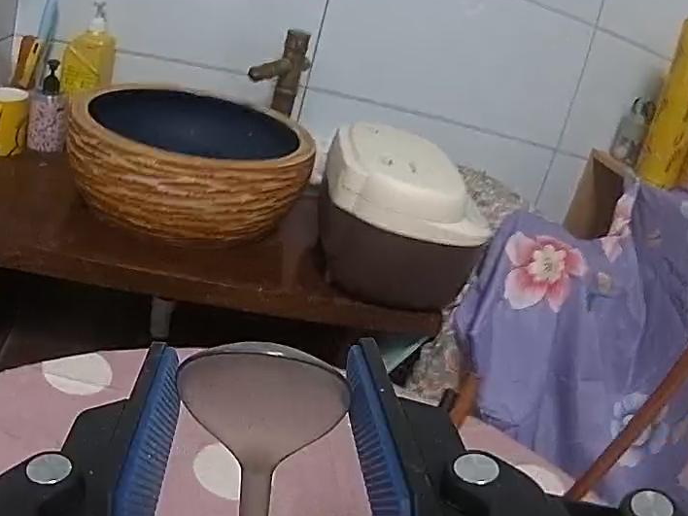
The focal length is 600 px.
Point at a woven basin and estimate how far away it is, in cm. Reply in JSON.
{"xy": [178, 164], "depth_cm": 73.6}
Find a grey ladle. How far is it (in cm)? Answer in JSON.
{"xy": [264, 396], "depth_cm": 12.3}
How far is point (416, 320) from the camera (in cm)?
80.4
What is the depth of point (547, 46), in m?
1.125
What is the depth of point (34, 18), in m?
1.049
